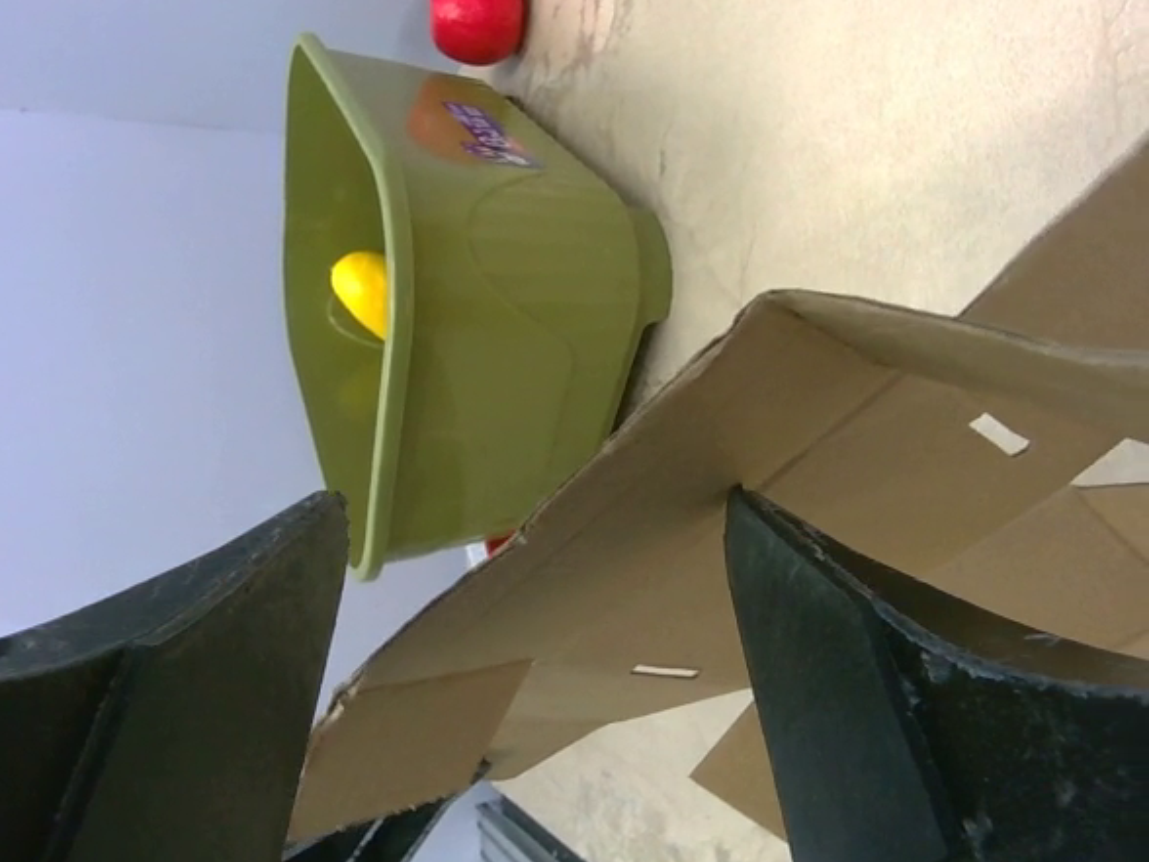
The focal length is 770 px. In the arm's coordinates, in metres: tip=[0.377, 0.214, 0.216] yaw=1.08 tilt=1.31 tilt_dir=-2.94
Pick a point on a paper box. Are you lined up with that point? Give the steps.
Paper box: at (929, 440)
Spot straight below the gripper: (1148, 463)
Gap right in the image ≈ 0.025 m (measured in the arm's xy plane; from this camera angle, the point appears left of the landing spot)
Gap up in the image ≈ 0.012 m
Image right, in the arm's axes = (cos(yaw), sin(yaw)) = (cos(1.08), sin(1.08)) = (0.471, 0.882)
Image up, in the arm's axes = (-sin(yaw), cos(yaw)) = (-0.882, 0.471)
Move = gap right × image right + gap up × image up = 0.025 × (0.471, 0.882) + 0.012 × (-0.882, 0.471) = (0.001, 0.028) m
Goal = tip + move = (0.377, 0.214) + (0.001, 0.028) = (0.378, 0.242) m
Length of the move = √(0.001² + 0.028²) = 0.028 m
Lined up (within 0.02 m)? 0.028 ≥ 0.02, so no
